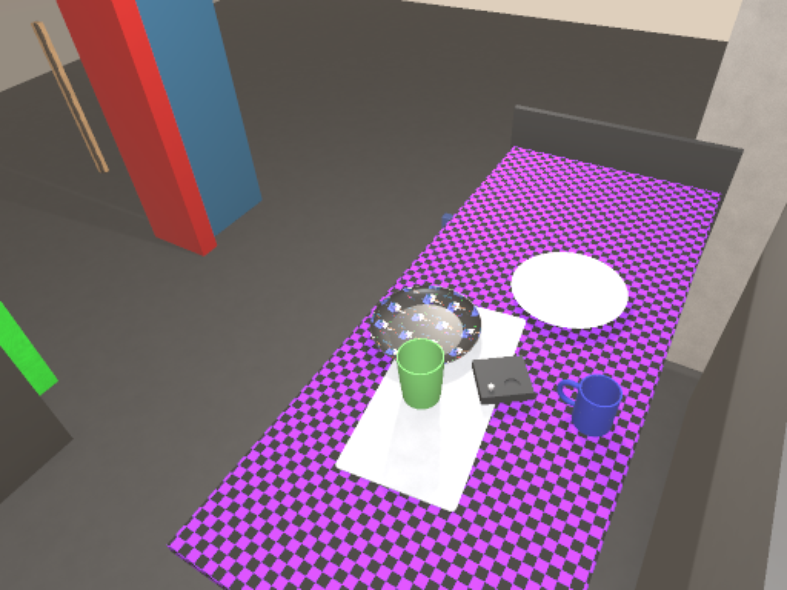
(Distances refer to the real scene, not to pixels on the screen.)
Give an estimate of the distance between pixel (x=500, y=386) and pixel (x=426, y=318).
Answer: 0.23 m
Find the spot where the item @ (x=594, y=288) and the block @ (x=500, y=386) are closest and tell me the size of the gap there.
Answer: 0.11 m
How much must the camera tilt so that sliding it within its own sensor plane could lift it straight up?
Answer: 43 deg
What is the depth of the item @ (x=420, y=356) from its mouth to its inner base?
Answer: 0.10 m
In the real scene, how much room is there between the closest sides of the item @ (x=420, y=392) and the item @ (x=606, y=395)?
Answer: 0.20 m
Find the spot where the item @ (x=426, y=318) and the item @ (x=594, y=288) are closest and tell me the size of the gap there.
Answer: 0.09 m
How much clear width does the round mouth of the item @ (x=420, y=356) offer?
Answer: 0.08 m
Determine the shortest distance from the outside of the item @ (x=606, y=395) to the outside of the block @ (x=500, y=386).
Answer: 0.04 m
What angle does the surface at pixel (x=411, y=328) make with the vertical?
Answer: 90 deg
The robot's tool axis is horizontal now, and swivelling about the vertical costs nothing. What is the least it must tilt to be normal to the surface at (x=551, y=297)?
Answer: 90 deg
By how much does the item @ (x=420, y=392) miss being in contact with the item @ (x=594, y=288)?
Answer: 0.25 m
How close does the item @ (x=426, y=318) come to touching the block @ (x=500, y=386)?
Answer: 0.02 m
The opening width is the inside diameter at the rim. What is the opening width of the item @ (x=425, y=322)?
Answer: 0.22 m
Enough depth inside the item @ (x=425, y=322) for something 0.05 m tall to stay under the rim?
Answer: no
